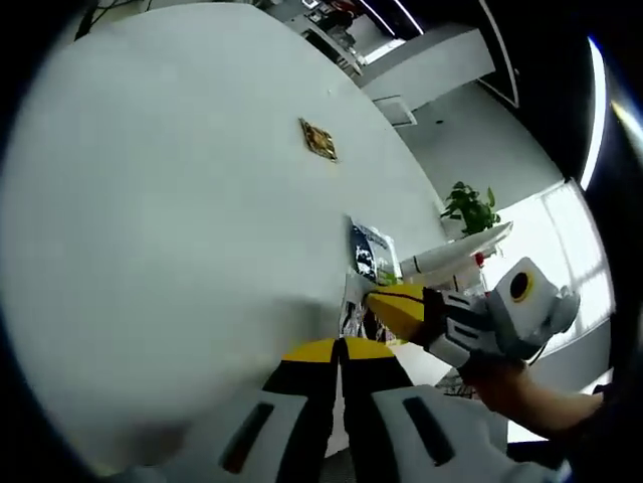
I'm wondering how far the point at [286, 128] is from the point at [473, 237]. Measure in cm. 27.5 cm
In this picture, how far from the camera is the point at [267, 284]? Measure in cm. 13.8 cm
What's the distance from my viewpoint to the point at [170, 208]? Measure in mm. 102 mm
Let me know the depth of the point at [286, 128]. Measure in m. 0.226 m
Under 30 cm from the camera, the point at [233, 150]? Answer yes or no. yes
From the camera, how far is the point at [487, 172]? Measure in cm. 203.9 cm
